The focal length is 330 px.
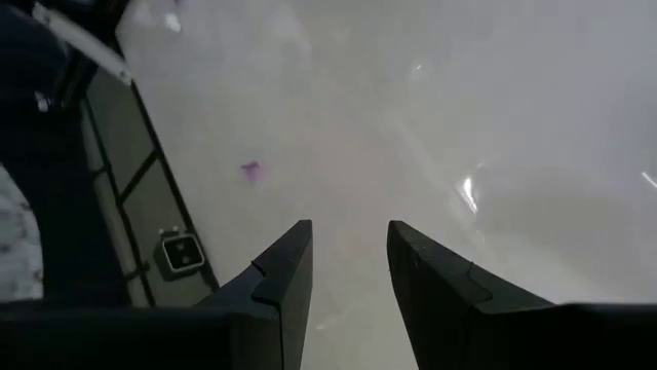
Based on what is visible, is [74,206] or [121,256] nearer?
[121,256]

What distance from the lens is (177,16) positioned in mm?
468

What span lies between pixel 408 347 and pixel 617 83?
0.791ft

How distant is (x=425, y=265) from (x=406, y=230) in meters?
0.02

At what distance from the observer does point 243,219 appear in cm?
39.1

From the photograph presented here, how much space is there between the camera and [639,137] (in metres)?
0.20

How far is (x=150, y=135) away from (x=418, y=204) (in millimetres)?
422

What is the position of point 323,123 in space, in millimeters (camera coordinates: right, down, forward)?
(-1, -60, 328)

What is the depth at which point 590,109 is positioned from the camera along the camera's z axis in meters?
0.21

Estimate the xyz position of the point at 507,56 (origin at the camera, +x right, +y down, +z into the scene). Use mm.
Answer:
(131, -93, 239)

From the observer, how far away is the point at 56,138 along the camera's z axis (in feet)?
8.15

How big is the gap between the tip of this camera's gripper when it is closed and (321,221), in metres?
0.22

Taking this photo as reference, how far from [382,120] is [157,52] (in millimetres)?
389

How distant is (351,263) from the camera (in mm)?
311

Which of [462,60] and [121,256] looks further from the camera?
[121,256]

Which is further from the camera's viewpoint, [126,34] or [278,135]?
[126,34]

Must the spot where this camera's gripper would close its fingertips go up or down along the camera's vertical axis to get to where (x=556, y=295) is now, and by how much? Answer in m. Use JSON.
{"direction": "down", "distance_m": 0.055}

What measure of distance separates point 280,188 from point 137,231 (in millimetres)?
2046

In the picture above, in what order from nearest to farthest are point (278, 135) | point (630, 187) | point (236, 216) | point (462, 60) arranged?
point (630, 187)
point (462, 60)
point (278, 135)
point (236, 216)

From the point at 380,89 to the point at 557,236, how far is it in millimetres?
175

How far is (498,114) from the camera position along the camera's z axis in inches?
9.55

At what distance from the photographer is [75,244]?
2203mm

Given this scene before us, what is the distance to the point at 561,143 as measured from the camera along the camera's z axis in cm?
22.2

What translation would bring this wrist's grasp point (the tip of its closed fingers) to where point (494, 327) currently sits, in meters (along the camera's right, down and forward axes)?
(0.017, 0.005, -0.055)

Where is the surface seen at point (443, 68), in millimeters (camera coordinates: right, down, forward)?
(94, -92, 264)

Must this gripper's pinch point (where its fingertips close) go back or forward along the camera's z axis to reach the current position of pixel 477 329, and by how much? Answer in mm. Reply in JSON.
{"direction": "back", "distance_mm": 50}

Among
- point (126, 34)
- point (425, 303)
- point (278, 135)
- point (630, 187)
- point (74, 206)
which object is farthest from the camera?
point (74, 206)
